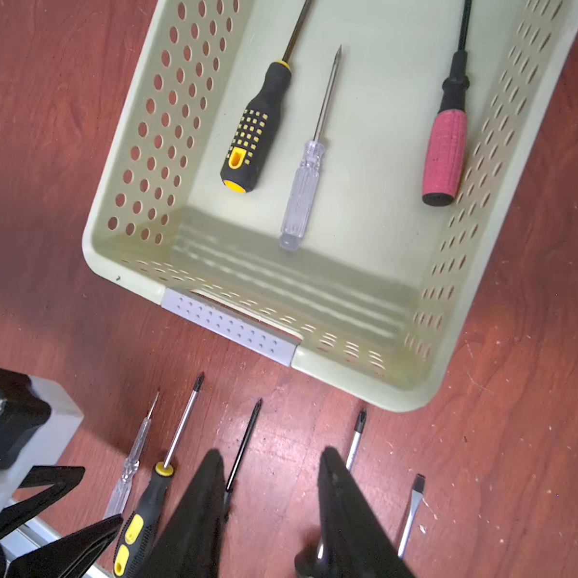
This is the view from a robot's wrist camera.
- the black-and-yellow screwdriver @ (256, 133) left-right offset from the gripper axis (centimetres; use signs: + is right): -1.9
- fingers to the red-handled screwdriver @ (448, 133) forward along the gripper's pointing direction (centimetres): 16.4
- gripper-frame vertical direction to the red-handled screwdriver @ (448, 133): up
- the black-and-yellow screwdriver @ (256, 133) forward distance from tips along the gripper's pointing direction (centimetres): 19.3
